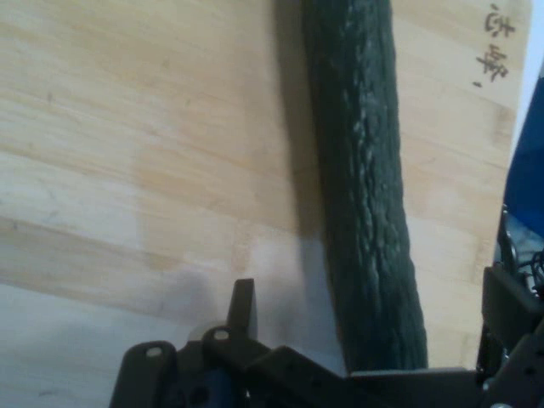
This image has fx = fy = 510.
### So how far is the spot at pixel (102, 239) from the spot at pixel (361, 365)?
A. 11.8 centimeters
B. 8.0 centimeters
A.

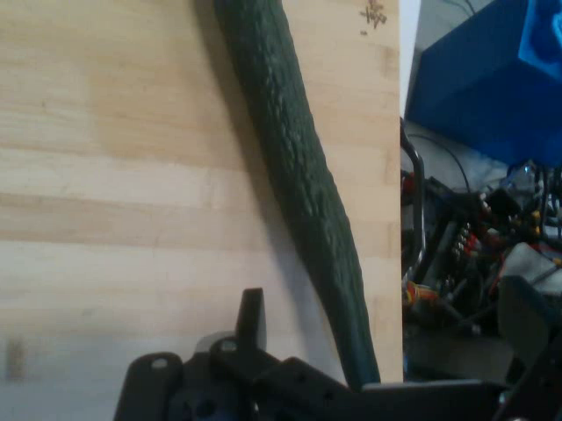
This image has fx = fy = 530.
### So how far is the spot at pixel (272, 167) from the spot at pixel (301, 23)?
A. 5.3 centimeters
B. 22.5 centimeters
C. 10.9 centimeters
C.

